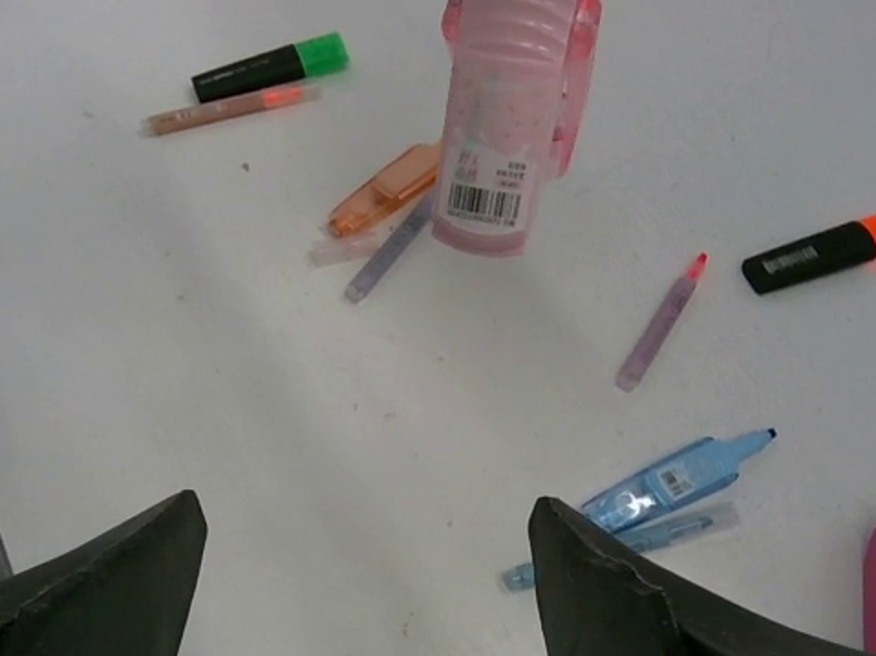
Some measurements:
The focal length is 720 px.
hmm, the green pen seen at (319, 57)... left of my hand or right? Left
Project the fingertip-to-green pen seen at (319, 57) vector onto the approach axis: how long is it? 419 millimeters
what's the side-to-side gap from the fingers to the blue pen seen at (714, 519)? Right by 164 millimeters
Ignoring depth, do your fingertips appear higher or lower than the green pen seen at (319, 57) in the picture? Lower
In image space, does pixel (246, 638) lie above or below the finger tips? Below
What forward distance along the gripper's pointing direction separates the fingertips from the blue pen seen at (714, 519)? 110 millimeters
